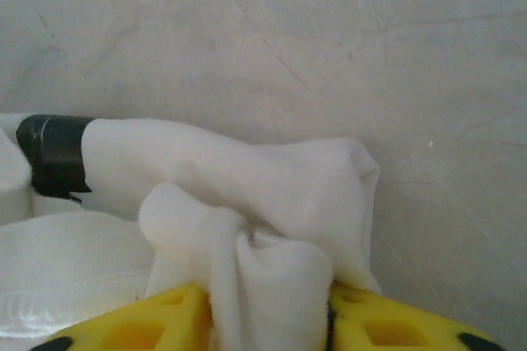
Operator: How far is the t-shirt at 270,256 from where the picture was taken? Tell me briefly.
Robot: Estimated at 7.2cm.
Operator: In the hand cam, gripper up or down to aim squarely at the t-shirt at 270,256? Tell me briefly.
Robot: Go up.
